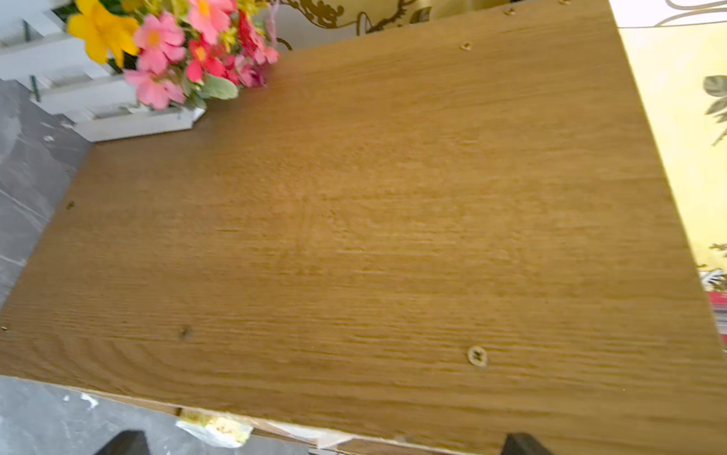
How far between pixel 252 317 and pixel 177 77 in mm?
142

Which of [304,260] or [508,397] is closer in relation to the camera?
[508,397]

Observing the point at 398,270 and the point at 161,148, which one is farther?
the point at 161,148

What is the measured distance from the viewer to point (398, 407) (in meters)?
0.159

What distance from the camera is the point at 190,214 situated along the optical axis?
0.800 feet

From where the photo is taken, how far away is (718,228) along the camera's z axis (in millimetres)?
728

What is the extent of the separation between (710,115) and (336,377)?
655mm

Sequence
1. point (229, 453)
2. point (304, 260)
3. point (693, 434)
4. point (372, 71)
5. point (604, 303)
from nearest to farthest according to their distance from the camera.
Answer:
point (693, 434) → point (604, 303) → point (304, 260) → point (372, 71) → point (229, 453)

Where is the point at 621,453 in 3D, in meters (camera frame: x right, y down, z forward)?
(0.088, 0.074, 0.139)

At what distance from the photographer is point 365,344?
0.175 meters

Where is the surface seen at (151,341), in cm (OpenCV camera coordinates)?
(-12.3, 6.2, 20.0)

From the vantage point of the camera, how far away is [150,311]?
8.28 inches

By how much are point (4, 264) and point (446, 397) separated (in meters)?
0.310

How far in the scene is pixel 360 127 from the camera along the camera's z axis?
24.8cm

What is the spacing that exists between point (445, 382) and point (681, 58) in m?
0.563

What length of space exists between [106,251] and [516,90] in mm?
285

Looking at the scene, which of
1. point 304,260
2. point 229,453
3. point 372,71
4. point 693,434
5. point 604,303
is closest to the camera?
point 693,434

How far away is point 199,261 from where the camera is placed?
0.222 meters

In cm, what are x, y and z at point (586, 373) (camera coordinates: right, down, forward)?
(8.4, 5.3, 15.3)

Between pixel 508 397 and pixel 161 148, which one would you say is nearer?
pixel 508 397

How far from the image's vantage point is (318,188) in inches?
9.05

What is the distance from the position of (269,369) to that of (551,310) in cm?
13.0

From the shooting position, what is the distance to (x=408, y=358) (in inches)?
6.64
